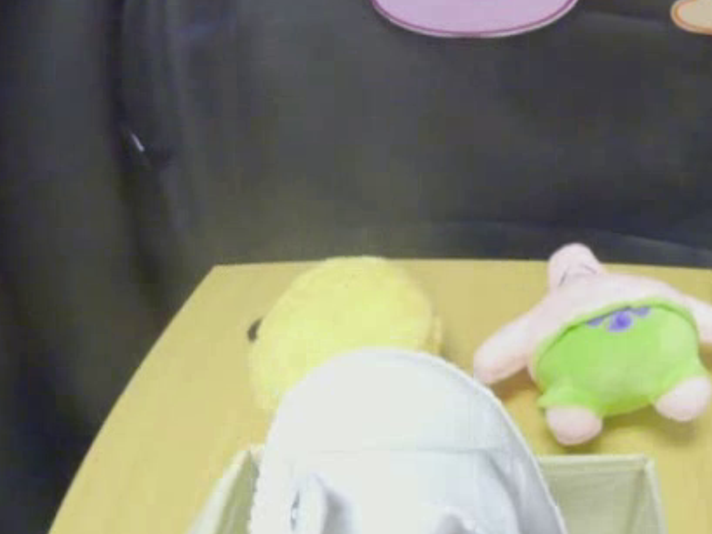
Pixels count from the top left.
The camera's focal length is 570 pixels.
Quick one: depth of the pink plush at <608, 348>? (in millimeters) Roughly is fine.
about 389mm
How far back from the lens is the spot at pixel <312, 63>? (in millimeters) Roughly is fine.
about 771mm
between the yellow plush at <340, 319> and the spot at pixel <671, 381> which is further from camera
the yellow plush at <340, 319>
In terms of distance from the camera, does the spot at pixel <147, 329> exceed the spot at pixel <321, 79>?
yes
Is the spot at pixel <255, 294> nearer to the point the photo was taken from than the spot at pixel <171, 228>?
yes
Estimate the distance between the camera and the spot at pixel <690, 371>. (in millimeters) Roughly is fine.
about 362mm
